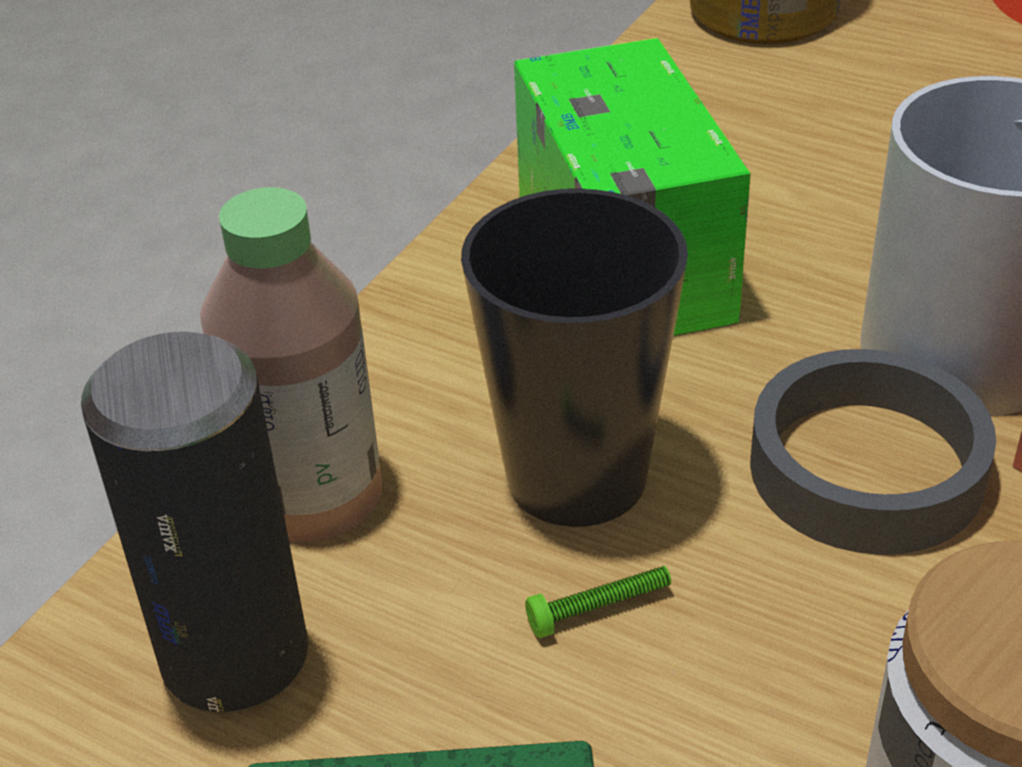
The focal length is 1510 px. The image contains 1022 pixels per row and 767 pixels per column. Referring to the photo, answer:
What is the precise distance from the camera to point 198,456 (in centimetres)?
44.6

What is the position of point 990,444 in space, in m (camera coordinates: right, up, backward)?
(0.184, -0.023, -0.580)

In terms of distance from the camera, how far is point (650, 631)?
548 mm

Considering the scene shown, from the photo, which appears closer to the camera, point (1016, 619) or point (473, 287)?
point (1016, 619)

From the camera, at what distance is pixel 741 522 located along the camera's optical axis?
587 millimetres

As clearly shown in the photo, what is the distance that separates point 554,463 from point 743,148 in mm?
291

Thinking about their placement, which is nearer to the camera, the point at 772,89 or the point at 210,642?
the point at 210,642

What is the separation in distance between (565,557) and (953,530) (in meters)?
0.148

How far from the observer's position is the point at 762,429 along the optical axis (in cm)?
59.1

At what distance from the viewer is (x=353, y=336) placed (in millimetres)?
545

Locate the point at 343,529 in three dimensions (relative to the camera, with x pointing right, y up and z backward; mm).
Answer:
(-65, -57, -590)

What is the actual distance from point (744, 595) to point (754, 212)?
0.812 ft

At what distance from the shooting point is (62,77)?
2.339 metres

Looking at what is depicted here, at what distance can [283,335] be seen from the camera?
525 millimetres

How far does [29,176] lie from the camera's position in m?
2.131

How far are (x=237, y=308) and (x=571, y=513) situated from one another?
15.2 cm

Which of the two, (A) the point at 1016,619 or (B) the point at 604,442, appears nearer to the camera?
(A) the point at 1016,619
